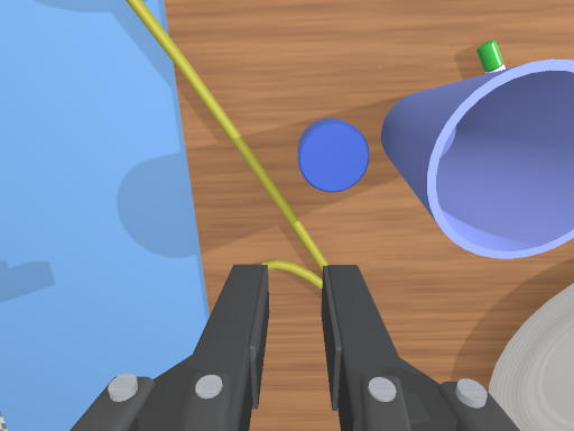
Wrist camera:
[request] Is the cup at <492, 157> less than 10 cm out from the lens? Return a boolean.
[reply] False
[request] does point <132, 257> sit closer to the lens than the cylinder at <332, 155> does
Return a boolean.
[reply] False
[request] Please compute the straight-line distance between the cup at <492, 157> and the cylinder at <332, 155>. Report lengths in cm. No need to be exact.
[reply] About 8 cm.
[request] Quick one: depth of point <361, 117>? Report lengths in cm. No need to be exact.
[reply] 20 cm.
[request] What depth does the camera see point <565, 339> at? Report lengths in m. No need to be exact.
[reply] I'd estimate 0.25 m.
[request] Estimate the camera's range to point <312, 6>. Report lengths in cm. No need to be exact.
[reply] That's 18 cm.
